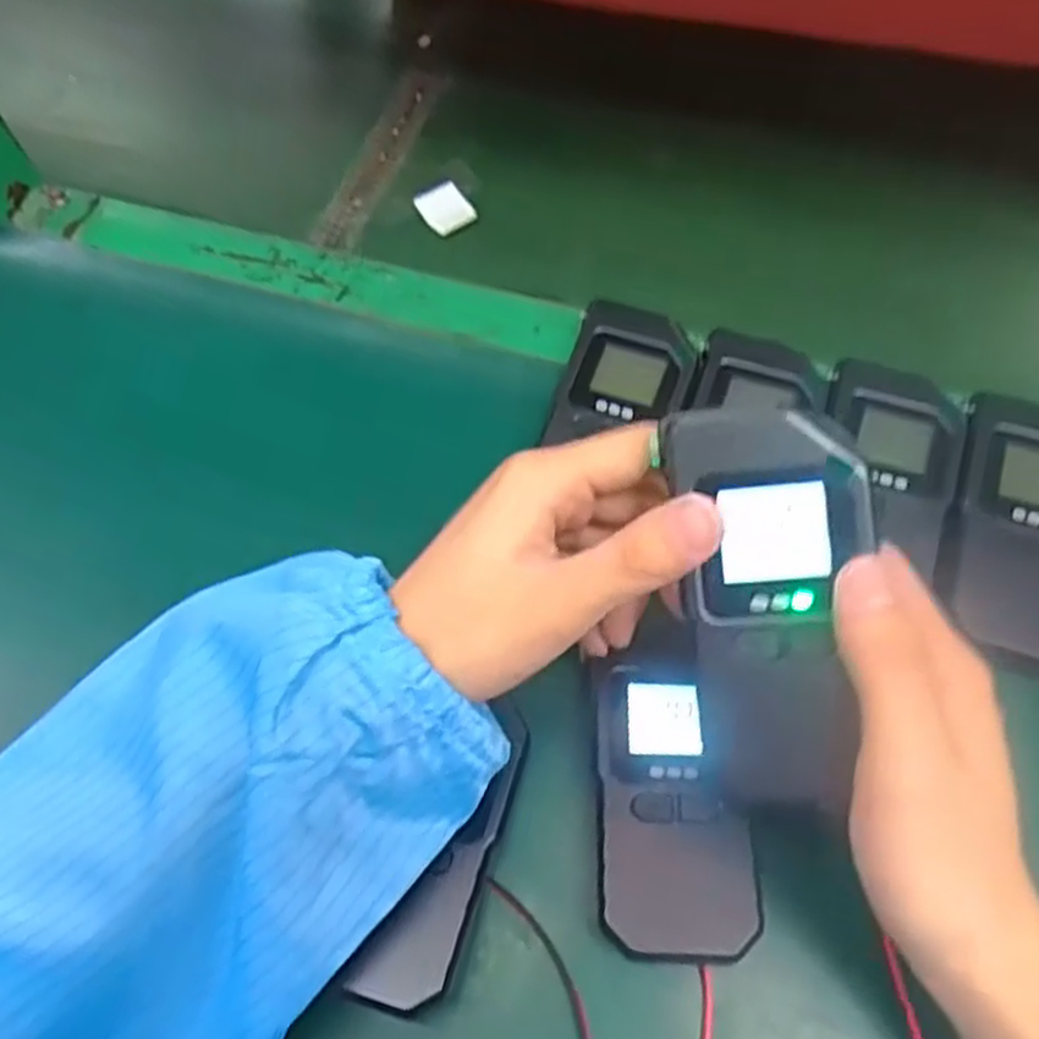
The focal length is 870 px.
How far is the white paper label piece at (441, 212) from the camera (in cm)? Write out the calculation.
Edges: (423, 221), (466, 198)
Physical size ≈ 2.8 cm
Apparent size = √((466 - 423)² + (221 - 198)²) = 49 px
Distance = focal length × physical size / apparent size = 870 × 2.8 / 49 = 49.7 cm
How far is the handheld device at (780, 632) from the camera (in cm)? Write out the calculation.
Edges: (765, 407), (822, 810)
Physical size ≈ 12.2 cm
Apparent size = √((822 - 765)² + (810 - 407)²) = 407 px
Distance = focal length × physical size / apparent size = 870 × 12.2 / 407 = 26.1 cm
